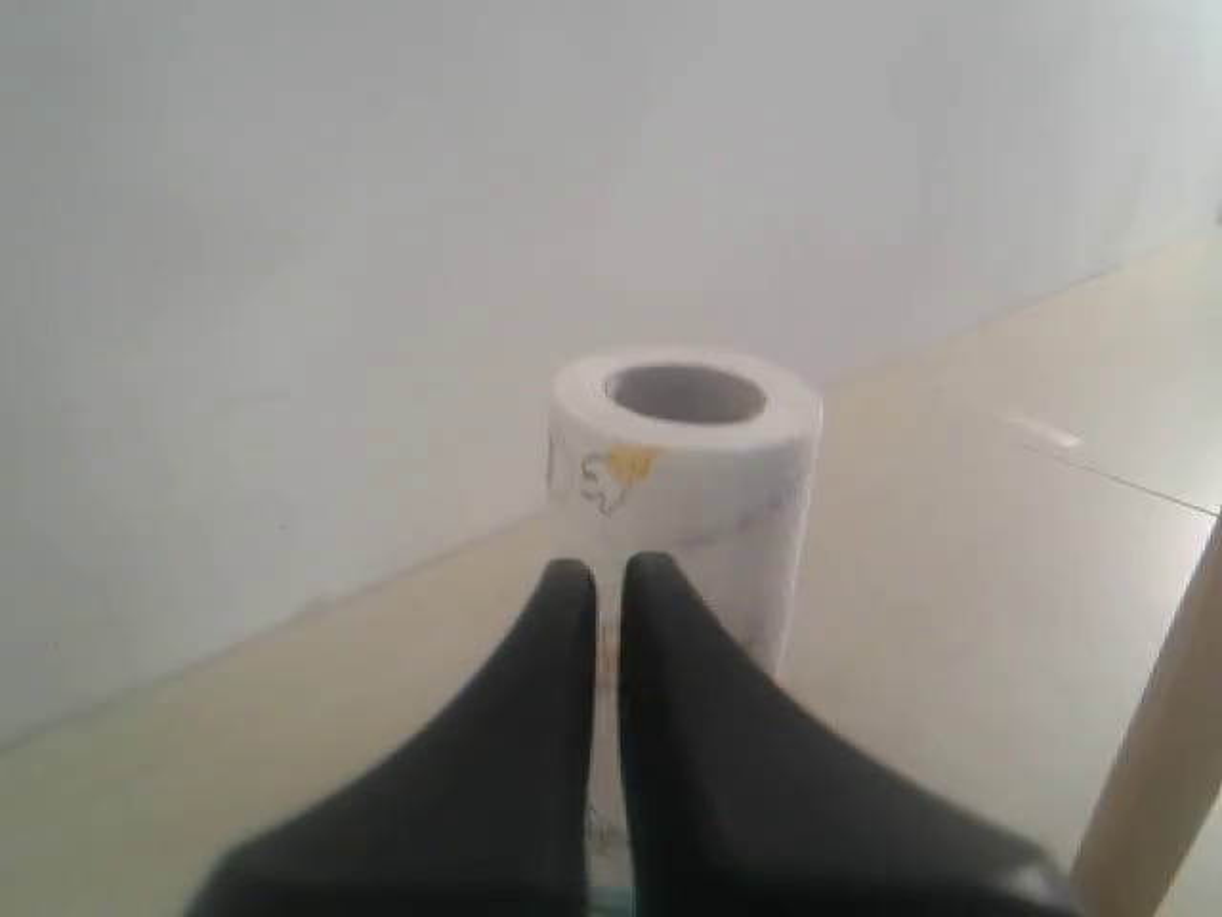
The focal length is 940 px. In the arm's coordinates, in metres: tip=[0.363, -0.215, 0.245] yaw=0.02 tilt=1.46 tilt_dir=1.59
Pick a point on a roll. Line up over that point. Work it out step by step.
Roll: pixel (716, 461)
Where the gripper would land: below the picture
Offset right in the picture ≈ 0.029 m
Offset up in the picture ≈ 0.118 m
Picture right, in the arm's axes = (cos(yaw), sin(yaw)) = (cos(0.02), sin(0.02)) = (1.000, 0.020)
Picture up, in the arm's axes = (-sin(yaw), cos(yaw)) = (-0.020, 1.000)
Move = offset right × picture right + offset up × picture up = 0.029 × (1.000, 0.020) + 0.118 × (-0.020, 1.000) = (0.027, 0.119) m
New position = tip + move = (0.363, -0.215) + (0.027, 0.119) = (0.390, -0.096) m
Distance to move = √(0.027² + 0.119²) = 0.122 m
Lined up already (within 0.02 m)? 0.122 ≥ 0.02, so no
